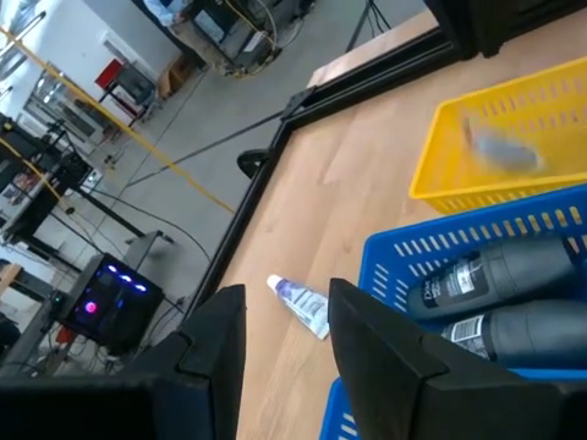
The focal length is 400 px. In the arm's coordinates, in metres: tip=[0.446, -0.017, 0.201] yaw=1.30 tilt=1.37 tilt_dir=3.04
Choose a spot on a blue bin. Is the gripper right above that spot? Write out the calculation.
Blue bin: pixel (575, 213)
Spot straight below the gripper: below the picture
Gap right in the picture ≈ 0.110 m
Gap up in the picture ≈ 0.115 m
Picture right, in the arm's axes = (cos(yaw), sin(yaw)) = (cos(1.30), sin(1.30)) = (0.267, 0.964)
Picture up, in the arm's axes = (-sin(yaw), cos(yaw)) = (-0.964, 0.267)
Move = gap right × picture right + gap up × picture up = 0.110 × (0.267, 0.964) + 0.115 × (-0.964, 0.267) = (-0.081, 0.137) m
Goal = tip + move = (0.446, -0.017) + (-0.081, 0.137) = (0.365, 0.120) m
Length of the move = √((-0.081)² + 0.137²) = 0.159 m
Lined up (within 0.02 m)? 0.159 ≥ 0.02, so no
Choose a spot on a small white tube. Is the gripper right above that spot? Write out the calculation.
Small white tube: pixel (306, 301)
Spot straight below the gripper: below the picture
Gap right in the picture ≈ -0.094 m
Gap up in the picture ≈ 0.194 m
Picture right, in the arm's axes = (cos(yaw), sin(yaw)) = (cos(1.30), sin(1.30)) = (0.267, 0.964)
Picture up, in the arm's axes = (-sin(yaw), cos(yaw)) = (-0.964, 0.267)
Move = gap right × picture right + gap up × picture up = -0.094 × (0.267, 0.964) + 0.194 × (-0.964, 0.267) = (-0.212, -0.039) m
Goal = tip + move = (0.446, -0.017) + (-0.212, -0.039) = (0.234, -0.056) m
Length of the move = √((-0.212)² + (-0.039)²) = 0.216 m
Lined up (within 0.02 m)? 0.216 ≥ 0.02, so no
